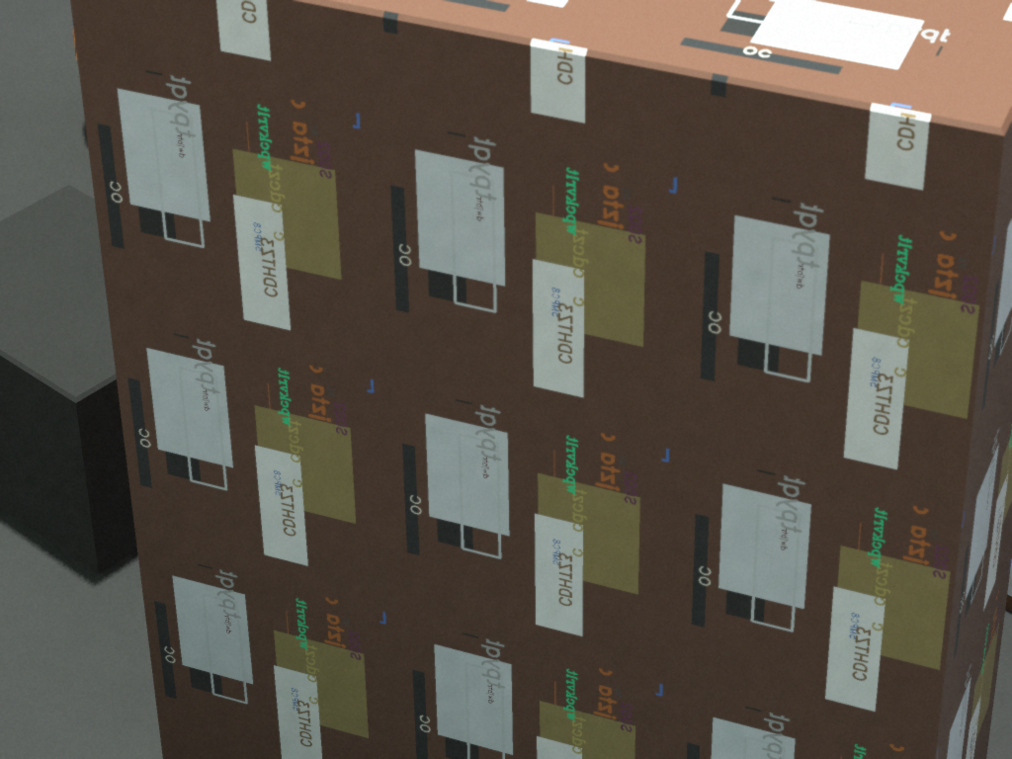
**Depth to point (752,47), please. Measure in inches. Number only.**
17.5

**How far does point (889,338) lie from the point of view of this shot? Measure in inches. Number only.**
17.9

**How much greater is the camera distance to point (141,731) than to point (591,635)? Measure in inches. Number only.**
3.4

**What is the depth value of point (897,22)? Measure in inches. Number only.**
17.7

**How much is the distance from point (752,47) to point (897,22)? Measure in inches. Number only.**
1.0

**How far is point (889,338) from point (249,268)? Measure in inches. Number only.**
4.6

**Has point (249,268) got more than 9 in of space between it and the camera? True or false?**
true

